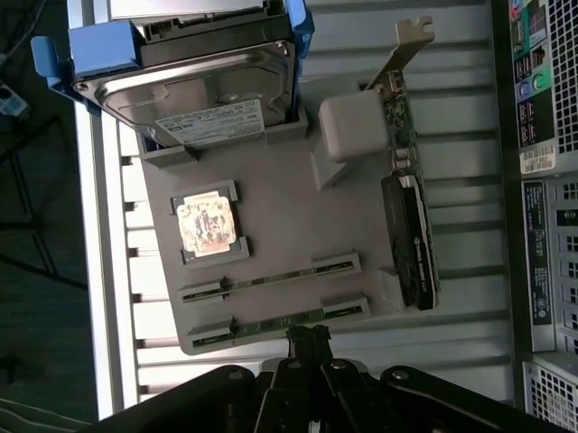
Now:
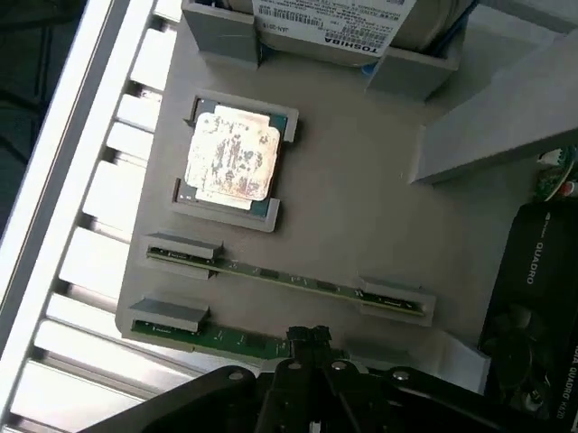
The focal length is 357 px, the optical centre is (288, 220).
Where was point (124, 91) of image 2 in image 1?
[124, 211]
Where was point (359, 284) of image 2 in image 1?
[312, 264]
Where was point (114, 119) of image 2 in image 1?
[126, 229]
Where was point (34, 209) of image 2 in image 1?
[103, 303]
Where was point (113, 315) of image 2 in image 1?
[178, 347]
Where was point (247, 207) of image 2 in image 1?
[228, 249]
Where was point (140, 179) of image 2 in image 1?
[158, 258]
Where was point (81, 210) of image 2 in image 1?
[131, 293]
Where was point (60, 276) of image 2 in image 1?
[136, 337]
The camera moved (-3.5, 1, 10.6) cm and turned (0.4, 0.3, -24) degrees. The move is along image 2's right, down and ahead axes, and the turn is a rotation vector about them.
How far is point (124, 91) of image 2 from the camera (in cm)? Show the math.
Match in image 1: (124, 211)
Lens distortion: small
Corrected for the turn = (124, 211) rotated by (-0.4, -0.3, 24) degrees = (139, 147)
Shift in y = 147 − 91 = 56 px
Pixels from centre = 147 − 220 = -73 px
Depth = (focal length × move down − pixels from centre × move ahead) / shift = (357 × 1 − (-73) × 10.6) / 56 = (357 − (-773.8)) / 56 = 1130.8 / 56 = 20.2 cm
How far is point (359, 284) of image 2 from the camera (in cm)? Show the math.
Match in image 1: (312, 264)
Lens distortion: small
Corrected for the turn = (312, 264) rotated by (-0.4, -0.3, 24) degrees = (290, 272)
Shift in x = 290 − 359 = -69 px
Pixels from centre = 290 − 288 = 2 px
Depth = (focal length × move right − pixels from centre × move ahead) / shift = (357 × (-3.5) − 2 × 10.6) / (-69) = (-1249.5 − 21.2) / (-69) = -1270.7 / (-69) = 18.4 cm
